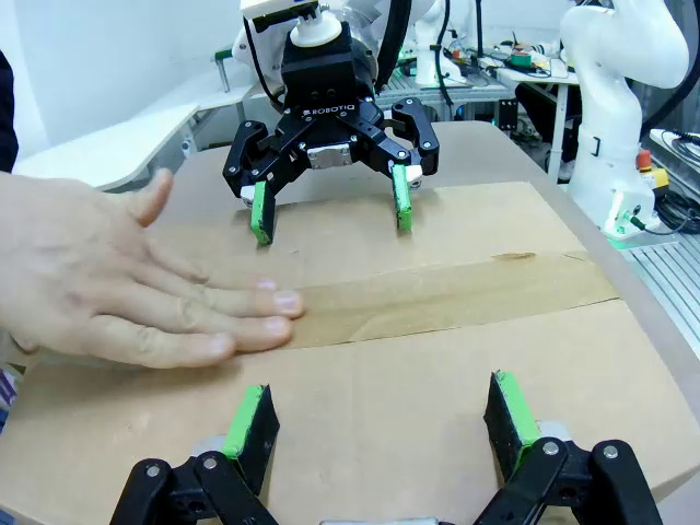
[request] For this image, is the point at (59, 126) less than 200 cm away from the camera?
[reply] yes
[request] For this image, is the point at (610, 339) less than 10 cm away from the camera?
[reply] no
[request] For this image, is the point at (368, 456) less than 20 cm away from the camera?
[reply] yes
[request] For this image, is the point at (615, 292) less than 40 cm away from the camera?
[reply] yes
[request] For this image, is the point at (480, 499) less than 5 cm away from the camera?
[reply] no
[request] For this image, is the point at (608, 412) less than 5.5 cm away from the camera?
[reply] no
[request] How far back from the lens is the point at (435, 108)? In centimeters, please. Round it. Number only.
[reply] 153
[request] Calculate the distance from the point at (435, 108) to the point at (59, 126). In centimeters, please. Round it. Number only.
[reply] 165
